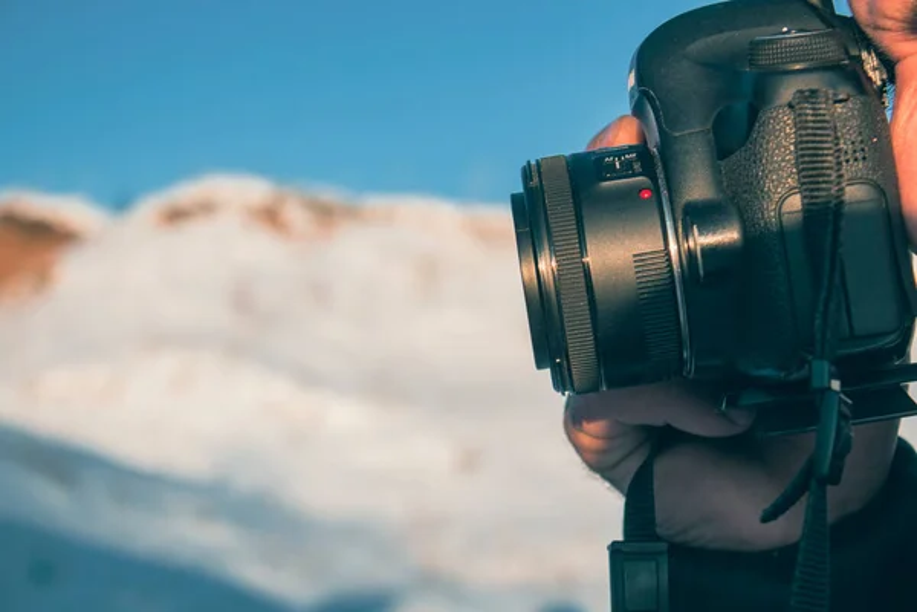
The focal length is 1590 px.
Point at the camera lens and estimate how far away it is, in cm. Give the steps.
Pixel: (598, 270)
Edge pixels: (580, 153), (616, 386)
Apparent span = sqrt((616 - 580)^2 + (386 - 153)^2) = 236 px
Real span: about 6.7 cm
Depth = focal length * real span / apparent span = 1590 * 6.7 / 236 = 45.1 cm
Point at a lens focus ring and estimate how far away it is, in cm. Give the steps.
Pixel: (570, 279)
Edge pixels: (555, 156), (589, 392)
Apparent span = sqrt((589 - 555)^2 + (392 - 156)^2) = 238 px
Real span: about 6.8 cm
Depth = focal length * real span / apparent span = 1590 * 6.8 / 238 = 45.4 cm
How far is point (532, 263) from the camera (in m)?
0.46
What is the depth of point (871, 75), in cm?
44.7
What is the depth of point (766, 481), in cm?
51.5
